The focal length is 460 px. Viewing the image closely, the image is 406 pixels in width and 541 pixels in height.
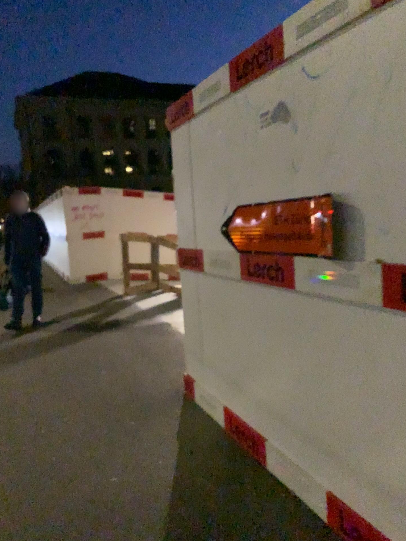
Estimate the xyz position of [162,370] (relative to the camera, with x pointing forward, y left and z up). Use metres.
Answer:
(4.01, 0.35, -0.88)

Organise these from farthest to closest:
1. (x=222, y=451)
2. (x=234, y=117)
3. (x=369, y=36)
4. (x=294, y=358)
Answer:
(x=222, y=451)
(x=234, y=117)
(x=294, y=358)
(x=369, y=36)

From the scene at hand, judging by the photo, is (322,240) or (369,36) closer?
(369,36)

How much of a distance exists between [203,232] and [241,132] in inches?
30.6

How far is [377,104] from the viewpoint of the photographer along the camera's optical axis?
4.82 ft

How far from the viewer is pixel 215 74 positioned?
2520 mm

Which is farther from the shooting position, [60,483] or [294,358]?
[60,483]

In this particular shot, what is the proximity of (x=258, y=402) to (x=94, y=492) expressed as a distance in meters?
0.95

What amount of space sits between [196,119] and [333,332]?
165 cm

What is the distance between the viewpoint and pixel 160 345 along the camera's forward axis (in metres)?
4.74

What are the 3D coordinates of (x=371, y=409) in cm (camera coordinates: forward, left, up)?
(166, -61, -50)

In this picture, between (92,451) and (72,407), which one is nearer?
(92,451)

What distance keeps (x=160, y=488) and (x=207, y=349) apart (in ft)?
3.19

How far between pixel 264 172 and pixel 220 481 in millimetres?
1541

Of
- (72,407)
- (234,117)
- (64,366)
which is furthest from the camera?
(64,366)

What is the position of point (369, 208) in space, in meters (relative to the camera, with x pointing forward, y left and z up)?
(1.57, -0.57, 0.21)

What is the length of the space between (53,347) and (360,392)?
396 centimetres

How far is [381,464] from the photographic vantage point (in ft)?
5.41

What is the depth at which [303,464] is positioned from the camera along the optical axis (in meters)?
2.11

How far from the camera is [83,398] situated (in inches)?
138

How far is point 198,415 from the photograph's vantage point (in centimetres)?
305

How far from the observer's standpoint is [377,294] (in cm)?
155

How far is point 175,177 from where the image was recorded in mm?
3311
